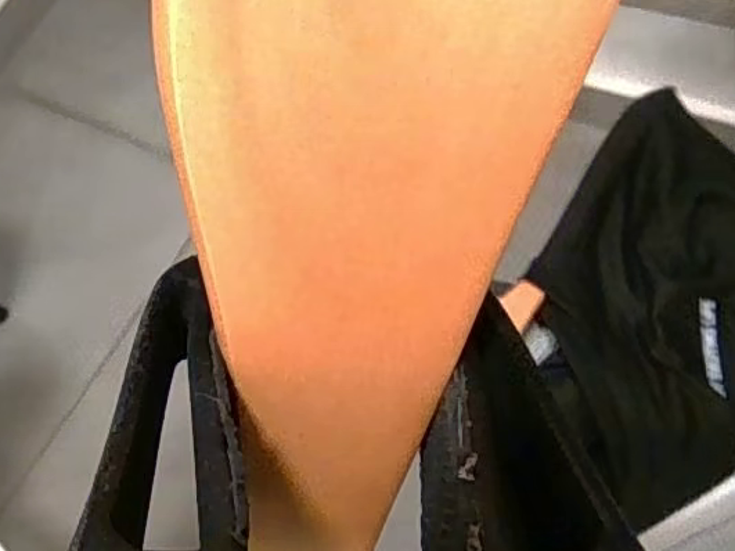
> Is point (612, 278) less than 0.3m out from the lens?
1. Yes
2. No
2
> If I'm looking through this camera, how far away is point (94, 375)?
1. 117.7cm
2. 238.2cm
1
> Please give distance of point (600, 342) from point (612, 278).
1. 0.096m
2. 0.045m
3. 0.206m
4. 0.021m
2
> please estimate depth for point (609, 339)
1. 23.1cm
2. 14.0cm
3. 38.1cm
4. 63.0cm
4
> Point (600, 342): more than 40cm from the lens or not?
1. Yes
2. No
1
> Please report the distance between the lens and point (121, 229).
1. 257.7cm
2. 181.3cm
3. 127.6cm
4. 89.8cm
3
